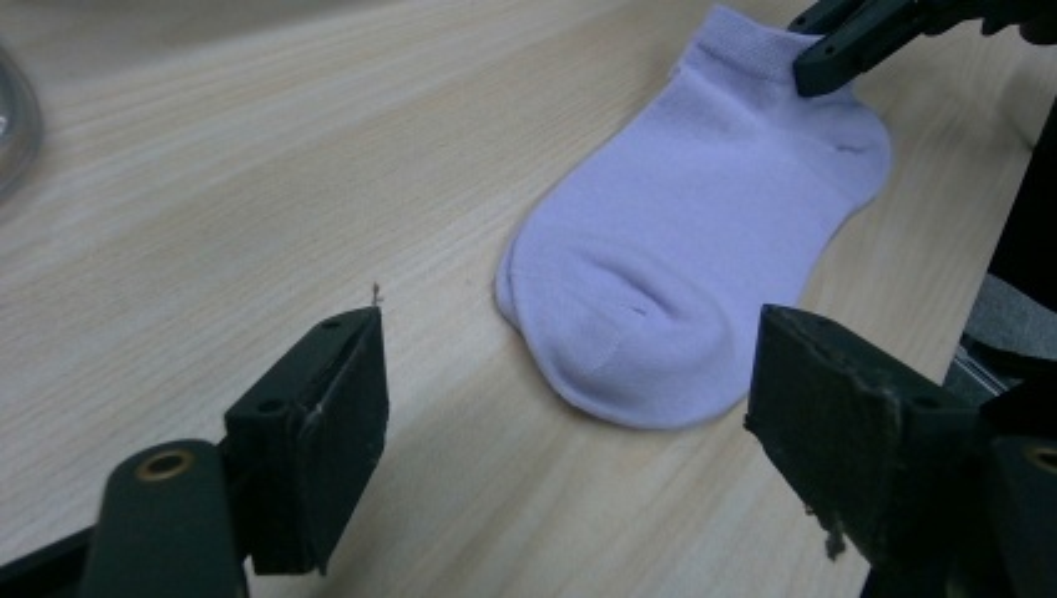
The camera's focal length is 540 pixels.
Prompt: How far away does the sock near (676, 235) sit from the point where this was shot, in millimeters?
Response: 180 mm.

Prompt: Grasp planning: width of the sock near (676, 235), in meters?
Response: 0.085 m.

